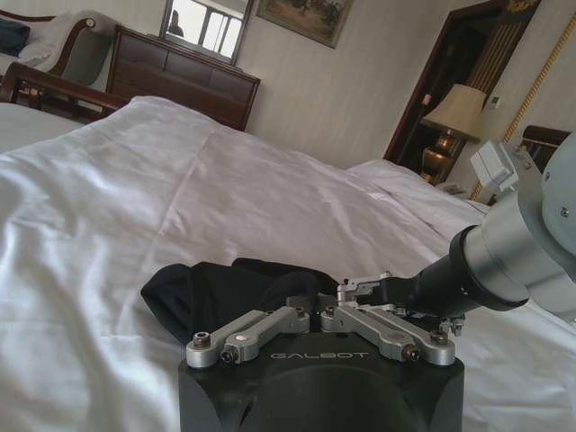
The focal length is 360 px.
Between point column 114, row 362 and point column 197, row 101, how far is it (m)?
approximately 2.95 metres
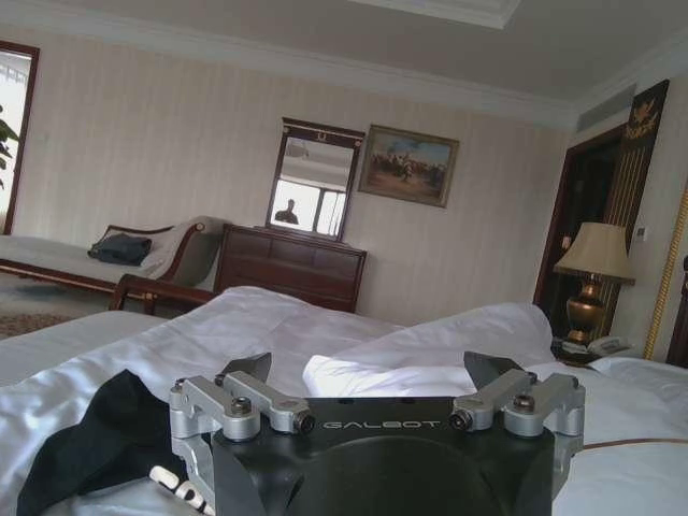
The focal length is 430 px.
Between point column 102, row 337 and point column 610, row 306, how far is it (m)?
approximately 2.75 metres
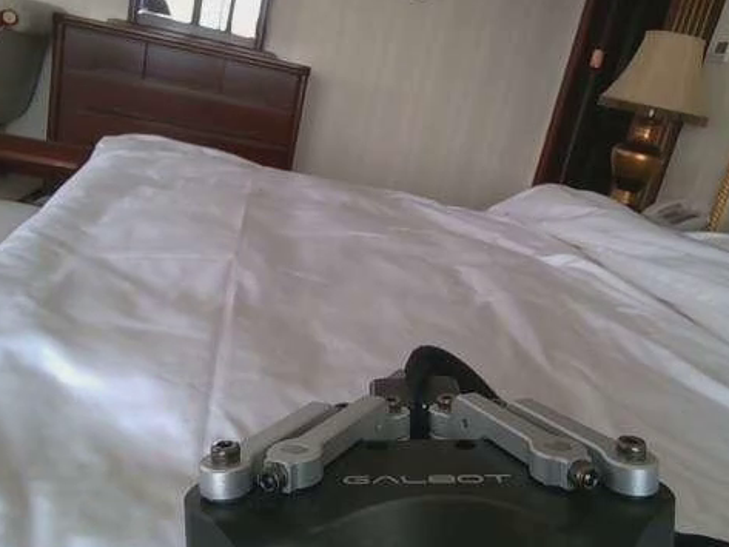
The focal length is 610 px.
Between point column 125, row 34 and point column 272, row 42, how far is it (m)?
approximately 0.83 metres
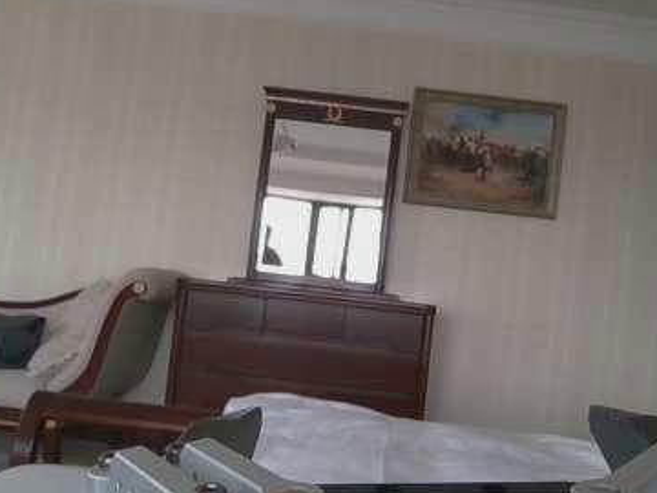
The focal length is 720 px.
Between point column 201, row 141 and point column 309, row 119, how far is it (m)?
approximately 0.56 metres
